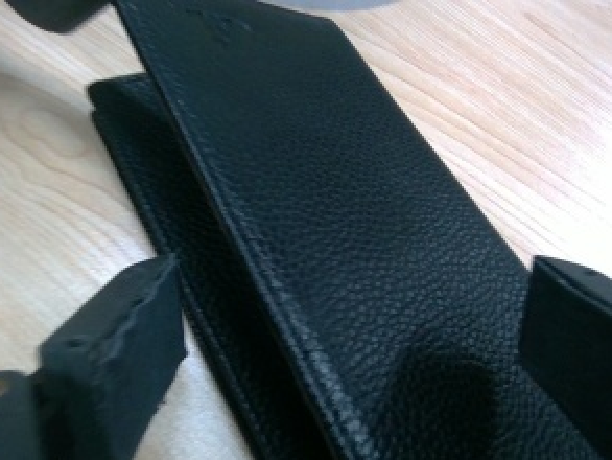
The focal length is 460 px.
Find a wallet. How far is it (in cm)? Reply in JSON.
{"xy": [354, 277], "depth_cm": 9.3}
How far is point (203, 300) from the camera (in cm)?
10.7
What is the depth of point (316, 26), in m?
0.160
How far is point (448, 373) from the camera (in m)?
0.089
